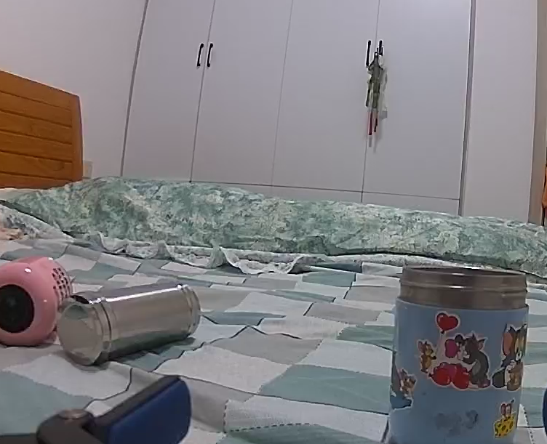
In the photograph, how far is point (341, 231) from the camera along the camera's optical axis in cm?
120.6

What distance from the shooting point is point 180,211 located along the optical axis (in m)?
1.442

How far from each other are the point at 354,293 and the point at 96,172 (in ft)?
6.592

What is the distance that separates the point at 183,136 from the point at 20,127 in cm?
89.3

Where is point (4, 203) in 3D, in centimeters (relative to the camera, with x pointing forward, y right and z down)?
(144.2, -78.9, -6.2)

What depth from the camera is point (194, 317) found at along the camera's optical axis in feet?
1.798

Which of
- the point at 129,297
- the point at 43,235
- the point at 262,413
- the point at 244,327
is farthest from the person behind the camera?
the point at 43,235

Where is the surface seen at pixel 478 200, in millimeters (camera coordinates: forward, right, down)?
(2190, 865, -98)

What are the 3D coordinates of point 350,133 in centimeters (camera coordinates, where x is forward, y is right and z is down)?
(238.0, 33.8, -39.6)

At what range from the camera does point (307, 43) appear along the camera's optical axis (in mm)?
2456

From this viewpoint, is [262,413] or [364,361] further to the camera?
[364,361]

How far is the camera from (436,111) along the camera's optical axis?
225.5 centimetres

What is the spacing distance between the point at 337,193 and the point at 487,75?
0.850 meters

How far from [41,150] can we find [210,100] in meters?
0.887

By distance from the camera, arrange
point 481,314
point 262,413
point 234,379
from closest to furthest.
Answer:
point 481,314 < point 262,413 < point 234,379

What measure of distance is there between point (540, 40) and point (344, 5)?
0.917 m

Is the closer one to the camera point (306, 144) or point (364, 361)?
point (364, 361)

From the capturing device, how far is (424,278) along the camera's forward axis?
295mm

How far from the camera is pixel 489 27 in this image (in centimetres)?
217.8

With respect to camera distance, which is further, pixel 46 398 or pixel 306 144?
pixel 306 144

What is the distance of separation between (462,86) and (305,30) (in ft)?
2.556

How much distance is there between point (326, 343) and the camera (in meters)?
0.569

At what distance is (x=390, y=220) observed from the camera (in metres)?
1.199
